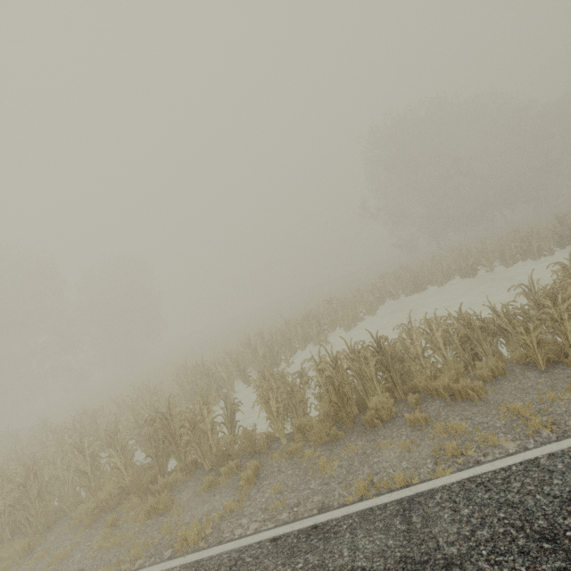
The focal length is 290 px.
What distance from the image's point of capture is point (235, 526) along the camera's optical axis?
210 inches

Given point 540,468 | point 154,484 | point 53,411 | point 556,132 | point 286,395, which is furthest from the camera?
point 556,132

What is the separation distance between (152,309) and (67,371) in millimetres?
12098

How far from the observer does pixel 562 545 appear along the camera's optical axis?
3.07 meters

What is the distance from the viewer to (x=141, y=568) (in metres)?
5.08

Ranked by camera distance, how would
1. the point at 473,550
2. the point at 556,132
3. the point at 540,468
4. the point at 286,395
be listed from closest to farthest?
the point at 473,550
the point at 540,468
the point at 286,395
the point at 556,132

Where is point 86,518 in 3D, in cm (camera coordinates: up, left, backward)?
(-594, 508, -727)

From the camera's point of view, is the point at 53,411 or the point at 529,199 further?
the point at 529,199

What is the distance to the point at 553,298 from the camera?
22.1 feet

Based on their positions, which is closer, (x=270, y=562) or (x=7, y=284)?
(x=270, y=562)

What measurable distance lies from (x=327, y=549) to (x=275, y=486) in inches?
82.0

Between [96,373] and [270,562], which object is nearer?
[270,562]

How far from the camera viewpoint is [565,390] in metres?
5.57

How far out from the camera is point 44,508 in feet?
26.5

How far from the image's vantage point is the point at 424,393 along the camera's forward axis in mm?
7297

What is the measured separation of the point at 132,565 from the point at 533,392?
8.56m

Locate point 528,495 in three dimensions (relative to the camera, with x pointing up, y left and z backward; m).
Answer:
(-2.75, -3.18, -3.73)

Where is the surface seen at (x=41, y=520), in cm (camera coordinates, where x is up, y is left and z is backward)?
(-641, 665, -779)

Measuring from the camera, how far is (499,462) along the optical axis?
4.41 metres
